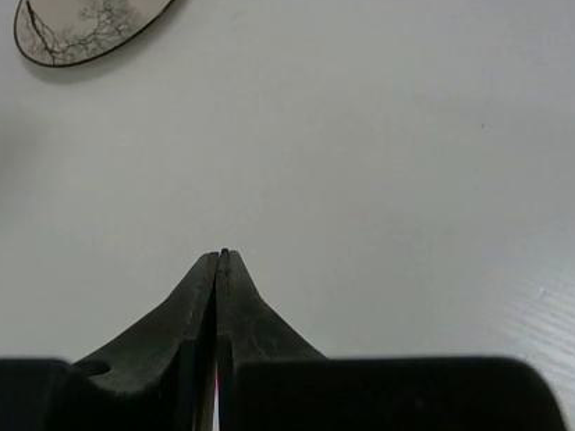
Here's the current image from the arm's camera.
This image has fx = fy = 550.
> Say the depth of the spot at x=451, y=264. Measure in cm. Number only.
33
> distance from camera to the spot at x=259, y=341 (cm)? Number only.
9
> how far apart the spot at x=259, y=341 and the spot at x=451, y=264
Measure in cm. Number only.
26
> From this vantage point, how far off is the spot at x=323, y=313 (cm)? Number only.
34
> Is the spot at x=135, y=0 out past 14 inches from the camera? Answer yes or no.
Yes
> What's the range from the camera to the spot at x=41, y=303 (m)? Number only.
0.41
